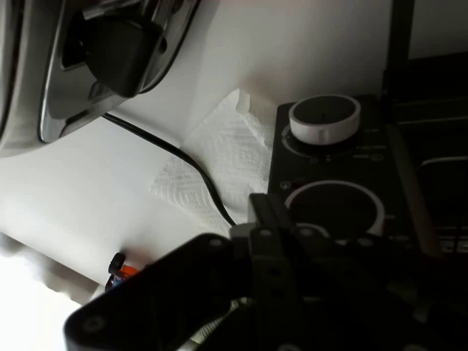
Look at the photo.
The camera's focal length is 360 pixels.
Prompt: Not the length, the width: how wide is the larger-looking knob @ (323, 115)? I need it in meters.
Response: I'd estimate 0.040 m.

